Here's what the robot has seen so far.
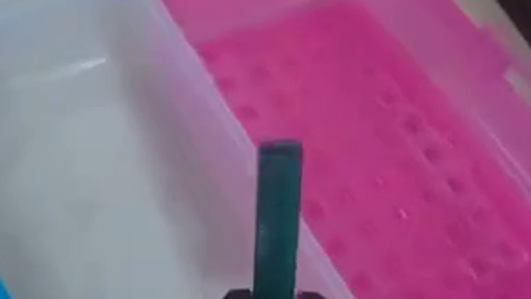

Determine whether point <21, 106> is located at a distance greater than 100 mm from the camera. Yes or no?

Yes

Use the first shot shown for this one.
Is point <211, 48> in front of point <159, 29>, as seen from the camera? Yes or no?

No

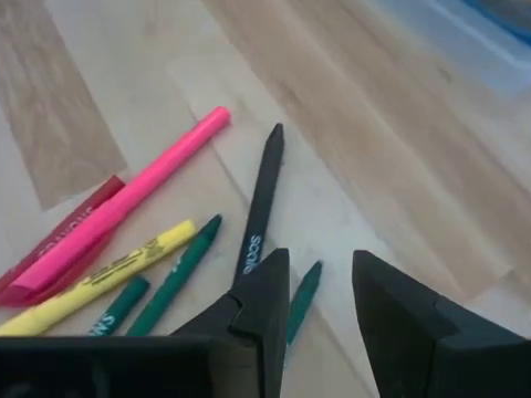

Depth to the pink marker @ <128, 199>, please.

175 mm

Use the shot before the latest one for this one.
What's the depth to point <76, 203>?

203 mm

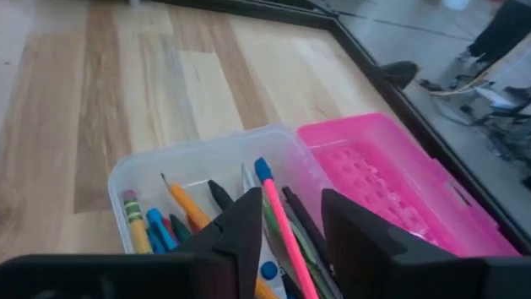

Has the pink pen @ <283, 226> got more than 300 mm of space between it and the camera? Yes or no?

No

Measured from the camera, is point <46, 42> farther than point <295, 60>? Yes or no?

No

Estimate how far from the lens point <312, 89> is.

338 mm

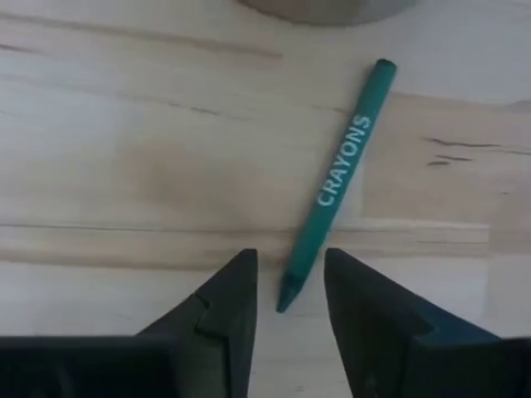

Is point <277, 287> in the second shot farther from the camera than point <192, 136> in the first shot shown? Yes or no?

No

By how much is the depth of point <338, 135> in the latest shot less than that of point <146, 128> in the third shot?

98 mm

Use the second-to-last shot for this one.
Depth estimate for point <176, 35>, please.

320 mm

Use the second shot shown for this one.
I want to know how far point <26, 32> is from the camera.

232 mm

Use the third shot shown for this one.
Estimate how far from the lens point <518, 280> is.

35 mm

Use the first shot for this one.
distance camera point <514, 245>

245 mm

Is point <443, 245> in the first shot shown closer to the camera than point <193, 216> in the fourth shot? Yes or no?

No

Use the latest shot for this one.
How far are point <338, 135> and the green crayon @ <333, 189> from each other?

19 mm

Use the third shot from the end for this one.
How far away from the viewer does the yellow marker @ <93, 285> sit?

161 mm

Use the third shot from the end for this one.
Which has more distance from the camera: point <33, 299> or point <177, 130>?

Point <177, 130>

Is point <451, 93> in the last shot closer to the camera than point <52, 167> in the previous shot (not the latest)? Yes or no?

Yes

